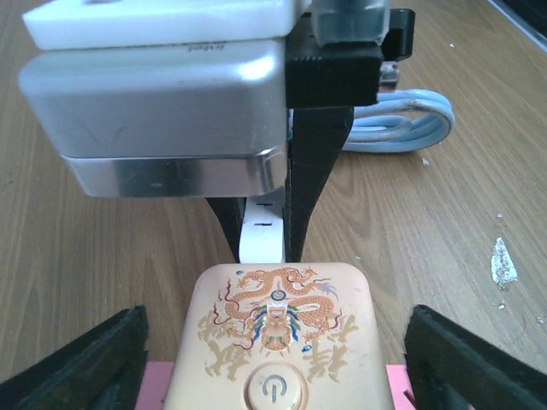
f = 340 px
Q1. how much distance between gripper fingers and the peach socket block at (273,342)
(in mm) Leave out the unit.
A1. 6

